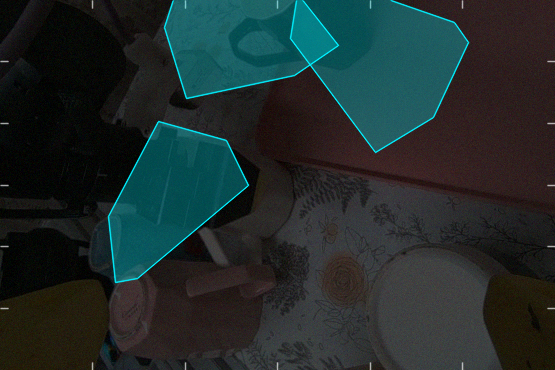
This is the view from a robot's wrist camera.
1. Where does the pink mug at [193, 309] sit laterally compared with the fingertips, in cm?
left by 7.5 centimeters
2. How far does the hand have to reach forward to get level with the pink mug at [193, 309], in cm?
approximately 15.0 centimeters
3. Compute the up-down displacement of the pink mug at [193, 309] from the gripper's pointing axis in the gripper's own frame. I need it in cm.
down by 16.8 centimeters
